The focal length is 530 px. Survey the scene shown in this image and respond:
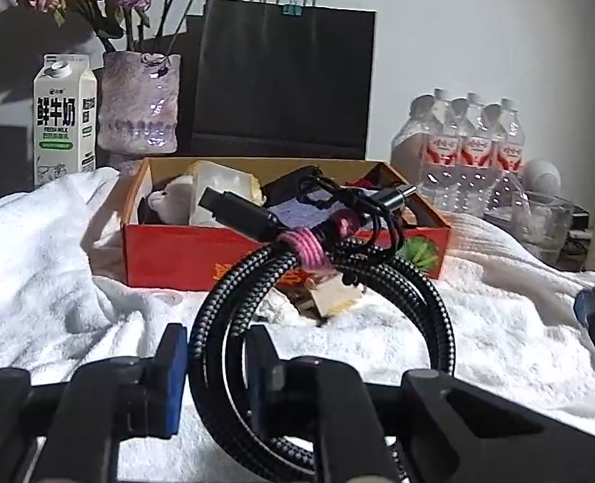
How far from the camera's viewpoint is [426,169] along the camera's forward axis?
0.88 m

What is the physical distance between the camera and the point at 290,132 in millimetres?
764

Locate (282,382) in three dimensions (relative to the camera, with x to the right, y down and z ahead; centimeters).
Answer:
(-0.3, 2.9, 10.6)

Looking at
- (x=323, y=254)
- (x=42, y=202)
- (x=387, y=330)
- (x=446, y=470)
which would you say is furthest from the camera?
(x=42, y=202)

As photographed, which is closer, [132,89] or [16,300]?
[16,300]

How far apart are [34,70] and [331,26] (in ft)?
1.67

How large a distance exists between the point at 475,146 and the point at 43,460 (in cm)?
89.0

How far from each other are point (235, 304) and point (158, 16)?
2.478 feet

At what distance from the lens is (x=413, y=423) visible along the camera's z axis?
0.299 ft

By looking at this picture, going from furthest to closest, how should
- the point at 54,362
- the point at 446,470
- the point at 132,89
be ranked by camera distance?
the point at 132,89, the point at 54,362, the point at 446,470

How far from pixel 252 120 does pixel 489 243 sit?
14.82 inches

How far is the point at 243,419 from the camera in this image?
147mm

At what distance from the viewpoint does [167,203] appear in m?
0.59

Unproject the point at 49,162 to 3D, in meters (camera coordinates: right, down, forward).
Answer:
(-0.345, -0.109, 0.684)

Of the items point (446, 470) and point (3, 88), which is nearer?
point (446, 470)

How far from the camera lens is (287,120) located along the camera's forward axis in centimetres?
76.1

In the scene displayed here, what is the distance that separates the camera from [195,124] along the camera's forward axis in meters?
0.75

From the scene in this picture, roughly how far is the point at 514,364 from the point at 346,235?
0.31m

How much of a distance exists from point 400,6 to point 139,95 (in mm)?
455

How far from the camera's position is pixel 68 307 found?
1.417ft

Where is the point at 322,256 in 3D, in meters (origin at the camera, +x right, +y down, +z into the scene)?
(0.008, 0.005, 0.175)

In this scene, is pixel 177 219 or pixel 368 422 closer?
pixel 368 422

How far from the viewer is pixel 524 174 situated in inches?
34.68
